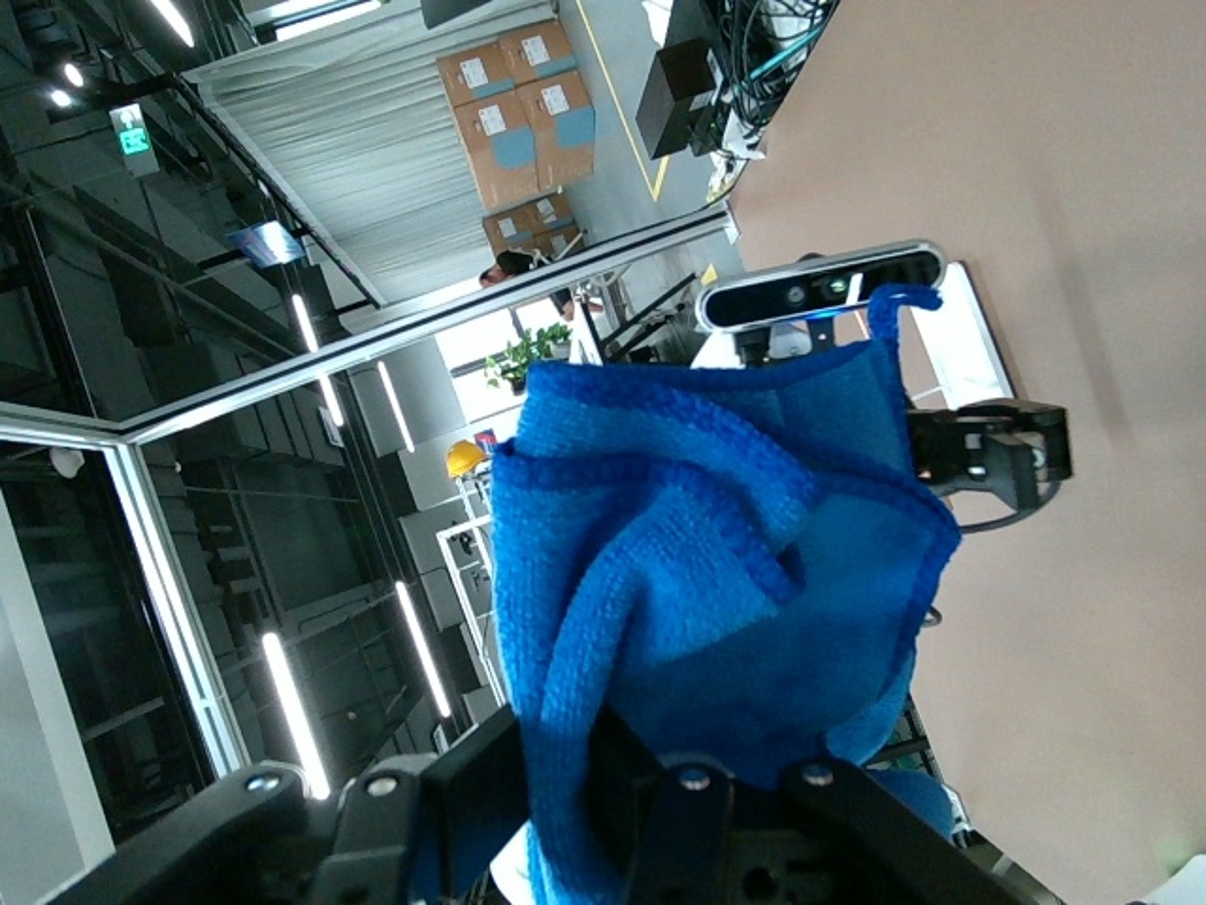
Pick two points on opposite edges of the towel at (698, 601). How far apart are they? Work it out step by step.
Physical span ≈ 8.7 cm
Opposite edges: (498, 628), (945, 569)
Span in pixels = √((945 − 498)² + (628 − 569)²) = 451 px
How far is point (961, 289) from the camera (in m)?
0.734
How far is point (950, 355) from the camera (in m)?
0.789
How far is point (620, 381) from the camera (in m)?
0.123
